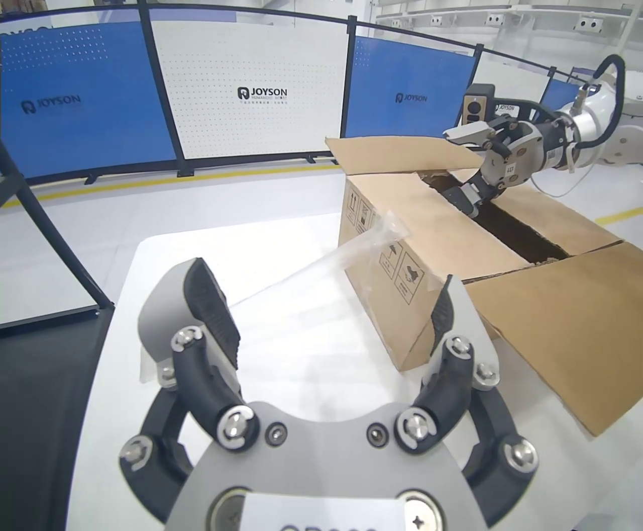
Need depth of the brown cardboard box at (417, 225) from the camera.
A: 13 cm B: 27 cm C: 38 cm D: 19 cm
B
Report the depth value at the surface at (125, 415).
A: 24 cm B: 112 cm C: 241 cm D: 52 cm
A
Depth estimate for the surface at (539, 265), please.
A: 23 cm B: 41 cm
A
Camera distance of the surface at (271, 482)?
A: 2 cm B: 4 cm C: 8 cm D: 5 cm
D
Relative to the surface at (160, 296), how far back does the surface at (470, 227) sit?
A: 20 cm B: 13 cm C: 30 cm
A
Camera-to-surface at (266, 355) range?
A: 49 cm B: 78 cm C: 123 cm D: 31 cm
D
